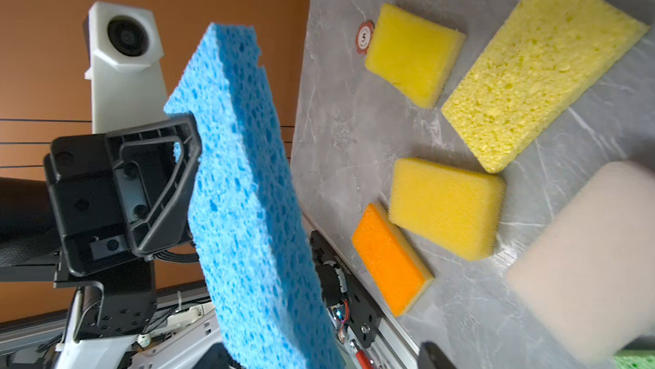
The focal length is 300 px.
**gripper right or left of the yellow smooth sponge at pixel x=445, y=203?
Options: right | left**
left

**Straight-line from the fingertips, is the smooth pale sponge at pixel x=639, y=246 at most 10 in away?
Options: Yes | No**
Yes

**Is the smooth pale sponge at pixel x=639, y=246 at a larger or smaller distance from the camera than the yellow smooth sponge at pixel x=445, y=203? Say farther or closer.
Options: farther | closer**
closer

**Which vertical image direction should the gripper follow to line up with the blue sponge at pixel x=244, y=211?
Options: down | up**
up

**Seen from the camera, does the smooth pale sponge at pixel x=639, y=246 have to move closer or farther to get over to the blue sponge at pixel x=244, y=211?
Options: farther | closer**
closer

